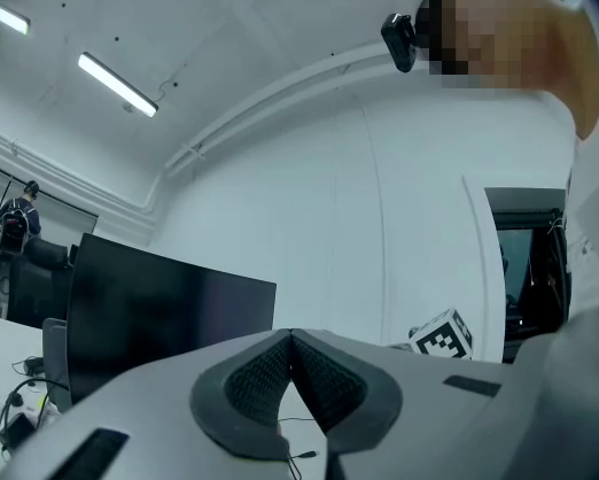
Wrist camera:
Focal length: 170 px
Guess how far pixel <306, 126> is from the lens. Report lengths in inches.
Roughly 61.5 inches.

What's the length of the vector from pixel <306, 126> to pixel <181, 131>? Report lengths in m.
Roughly 2.094 metres in a straight line.

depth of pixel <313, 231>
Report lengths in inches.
That's 45.2 inches.

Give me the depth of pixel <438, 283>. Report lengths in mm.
707 millimetres or so.

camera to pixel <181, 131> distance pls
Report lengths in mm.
Looks like 2153 millimetres.

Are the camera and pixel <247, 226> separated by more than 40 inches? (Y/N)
Y

